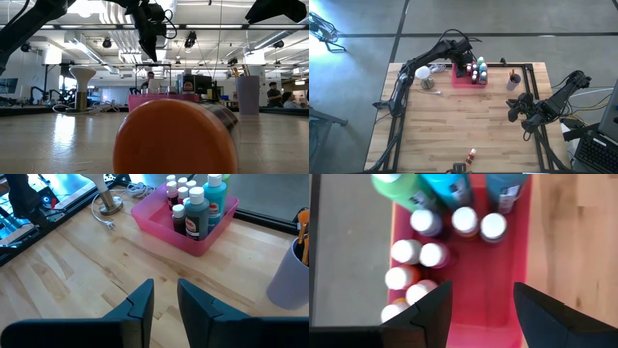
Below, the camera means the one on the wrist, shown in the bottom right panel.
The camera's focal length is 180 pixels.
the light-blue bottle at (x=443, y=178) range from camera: 18.1 cm
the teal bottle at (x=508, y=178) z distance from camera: 17.0 cm
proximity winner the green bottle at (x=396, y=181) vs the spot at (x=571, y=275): the green bottle at (x=396, y=181)
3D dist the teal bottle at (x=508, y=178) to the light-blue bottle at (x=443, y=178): 6.4 cm
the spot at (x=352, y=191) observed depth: 129.1 cm
